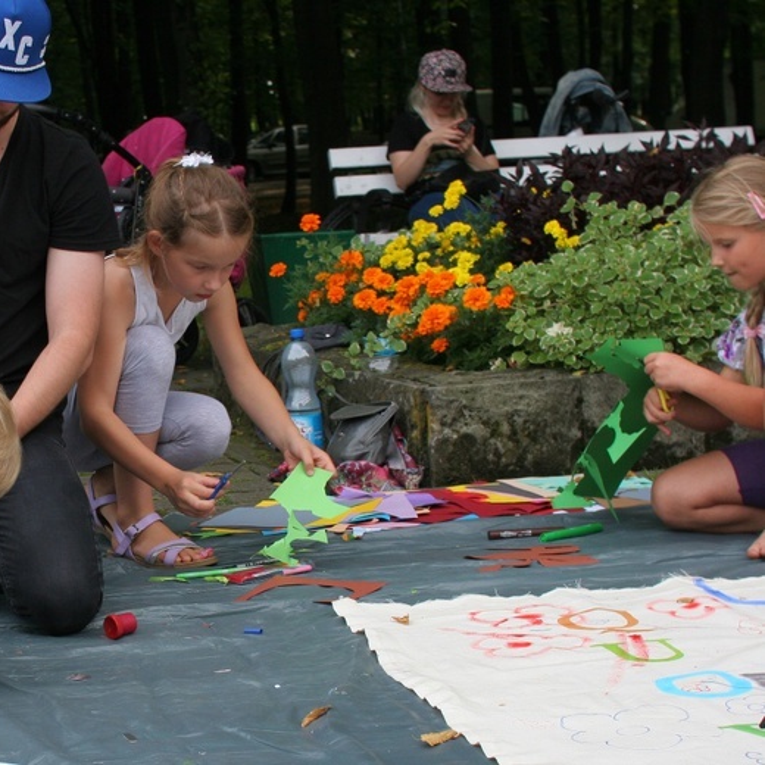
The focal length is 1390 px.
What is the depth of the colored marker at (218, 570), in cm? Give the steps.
Edge pixels: (175, 576), (260, 565)
Actual size across the view ~ 23.3 cm
Size in the image = sqrt((260 - 175)**2 + (576 - 565)**2) = 86 px
Distance = focal length * actual size / size in the image = 1390 * 23.3 / 86 = 376.6 cm
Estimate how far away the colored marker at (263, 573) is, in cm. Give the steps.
Edge pixels: (226, 579), (311, 565)
Actual size across the view ~ 23.2 cm
Size in the image = sqrt((311 - 226)**2 + (579 - 565)**2) = 86 px
Distance = focal length * actual size / size in the image = 1390 * 23.2 / 86 = 375.0 cm
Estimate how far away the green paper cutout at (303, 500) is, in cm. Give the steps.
Edge pixels: (328, 471), (270, 559)
Actual size across the view ~ 28.7 cm
Size in the image = sqrt((328 - 270)**2 + (559 - 471)**2) = 105 px
Distance = focal length * actual size / size in the image = 1390 * 28.7 / 105 = 379.9 cm
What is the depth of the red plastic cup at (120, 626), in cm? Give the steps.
Edge pixels: (102, 625), (137, 625)
Actual size across the view ~ 8.3 cm
Size in the image = 137 - 102 = 35 px
Distance = focal length * actual size / size in the image = 1390 * 8.3 / 35 = 329.6 cm
